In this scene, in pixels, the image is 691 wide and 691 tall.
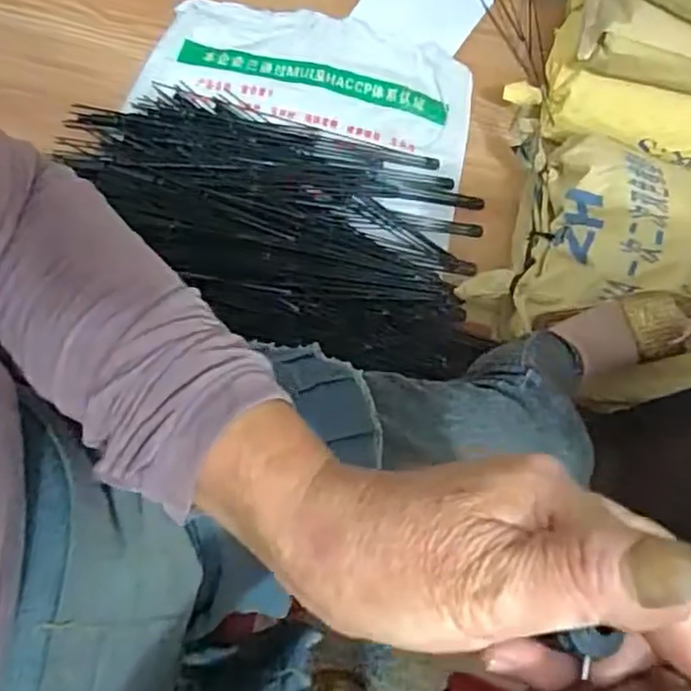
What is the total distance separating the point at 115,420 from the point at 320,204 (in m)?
0.855

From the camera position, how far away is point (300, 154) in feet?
3.754

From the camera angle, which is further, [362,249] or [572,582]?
[362,249]

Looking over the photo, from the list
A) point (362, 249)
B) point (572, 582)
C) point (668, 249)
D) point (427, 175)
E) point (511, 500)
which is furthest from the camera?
point (427, 175)

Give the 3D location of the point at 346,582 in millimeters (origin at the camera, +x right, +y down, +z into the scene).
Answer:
(2, 66, 213)

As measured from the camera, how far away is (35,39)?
127.5cm

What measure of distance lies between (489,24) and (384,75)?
27.4 centimetres

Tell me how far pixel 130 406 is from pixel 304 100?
3.469 feet

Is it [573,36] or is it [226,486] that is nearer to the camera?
[226,486]

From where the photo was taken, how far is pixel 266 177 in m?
1.081

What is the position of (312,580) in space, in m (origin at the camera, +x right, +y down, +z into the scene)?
(-0.009, 0.067, 0.220)

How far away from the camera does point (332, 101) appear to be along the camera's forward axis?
1.201m

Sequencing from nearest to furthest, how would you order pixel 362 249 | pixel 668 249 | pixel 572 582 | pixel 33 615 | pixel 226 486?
pixel 572 582 → pixel 226 486 → pixel 33 615 → pixel 668 249 → pixel 362 249

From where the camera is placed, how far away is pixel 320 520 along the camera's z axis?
8.76 inches

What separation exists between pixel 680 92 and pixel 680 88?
0.013m

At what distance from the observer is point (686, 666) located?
20.3cm

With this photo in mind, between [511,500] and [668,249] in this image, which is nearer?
[511,500]

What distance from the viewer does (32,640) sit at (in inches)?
12.07

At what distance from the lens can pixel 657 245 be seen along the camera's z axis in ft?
2.871

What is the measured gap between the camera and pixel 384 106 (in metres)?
1.205

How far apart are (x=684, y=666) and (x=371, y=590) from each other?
0.090 meters

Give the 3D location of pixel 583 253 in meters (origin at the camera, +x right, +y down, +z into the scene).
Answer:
(0.340, -0.135, 0.913)

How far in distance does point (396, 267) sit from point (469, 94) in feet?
1.436
